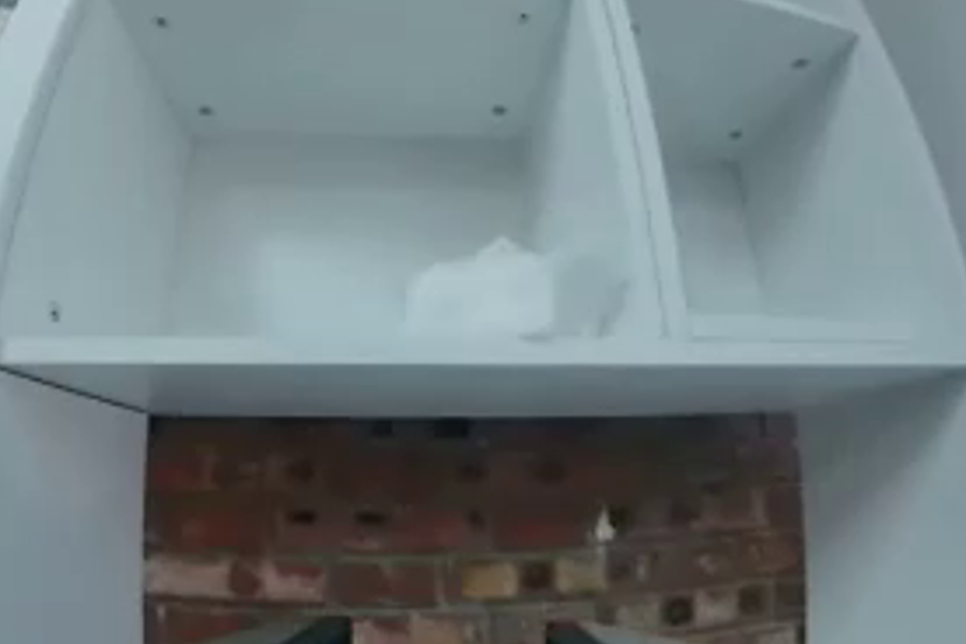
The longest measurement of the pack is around 12.5 cm.
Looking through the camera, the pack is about 29.3 cm away.
